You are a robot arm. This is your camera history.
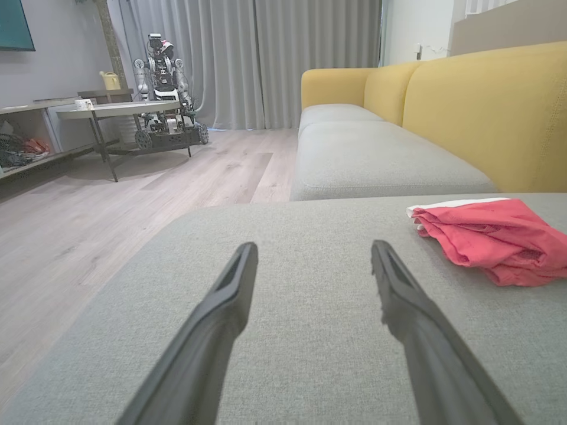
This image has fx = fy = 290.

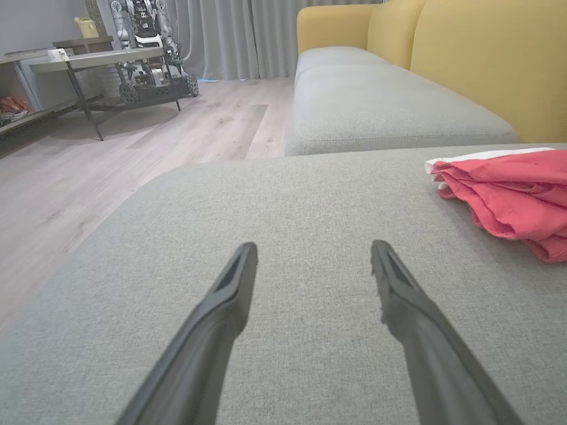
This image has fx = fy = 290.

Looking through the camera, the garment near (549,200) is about 22 centimeters away.
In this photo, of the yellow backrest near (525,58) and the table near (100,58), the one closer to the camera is the yellow backrest.
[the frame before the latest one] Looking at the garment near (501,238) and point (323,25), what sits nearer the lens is the garment near (501,238).
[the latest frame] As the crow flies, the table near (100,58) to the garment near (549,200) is 227 centimeters.
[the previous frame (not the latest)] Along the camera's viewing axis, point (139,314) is 32 centimeters out.
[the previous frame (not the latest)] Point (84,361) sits 28 centimeters from the camera.
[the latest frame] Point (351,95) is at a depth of 86 centimeters.
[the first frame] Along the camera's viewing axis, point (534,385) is 20 centimeters out.
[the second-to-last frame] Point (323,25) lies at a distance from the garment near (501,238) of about 392 centimeters.
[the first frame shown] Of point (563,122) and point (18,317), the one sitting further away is point (18,317).
